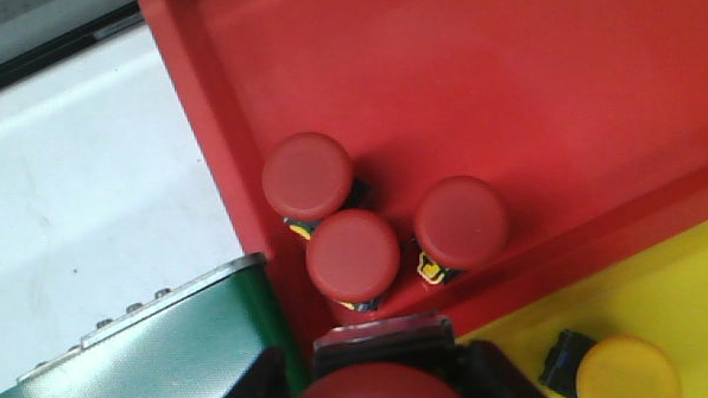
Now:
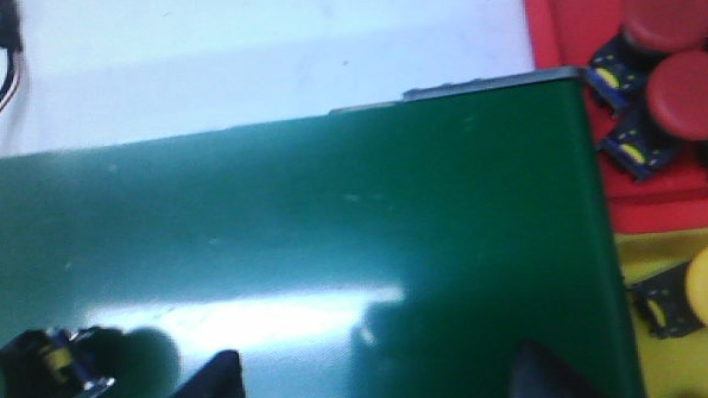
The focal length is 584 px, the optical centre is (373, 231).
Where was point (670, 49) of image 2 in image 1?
[320, 215]
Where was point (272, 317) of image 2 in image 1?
out of view
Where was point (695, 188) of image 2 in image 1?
[438, 291]
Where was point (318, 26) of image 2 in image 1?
[42, 237]
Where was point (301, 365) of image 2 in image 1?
out of view
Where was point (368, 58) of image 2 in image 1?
[99, 255]
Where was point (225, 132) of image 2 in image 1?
out of view
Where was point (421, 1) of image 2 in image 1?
[135, 181]
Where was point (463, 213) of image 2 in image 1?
out of view
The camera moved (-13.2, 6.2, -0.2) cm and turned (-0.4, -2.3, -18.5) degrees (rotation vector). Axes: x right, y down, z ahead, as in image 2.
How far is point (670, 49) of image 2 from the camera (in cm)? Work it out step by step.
Match in image 1: (320, 215)
Lens distortion: small
Corrected for the turn = (320, 215) rotated by (0.4, 2.3, 18.5) degrees = (352, 199)
Parallax in x = 352 - 670 = -318 px
Pixels from centre = 352 - 373 = -21 px
Depth = (focal length * move right - pixels from centre * move ahead) / parallax = (584 * (-13.2) - (-21) * (-0.2)) / (-318) = (-7708.8 - 4.2) / (-318) = -7713 / (-318) = 24.3 cm
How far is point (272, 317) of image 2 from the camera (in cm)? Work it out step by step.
Match in image 1: out of view, so can't triangulate
Depth ~ 24.3 cm
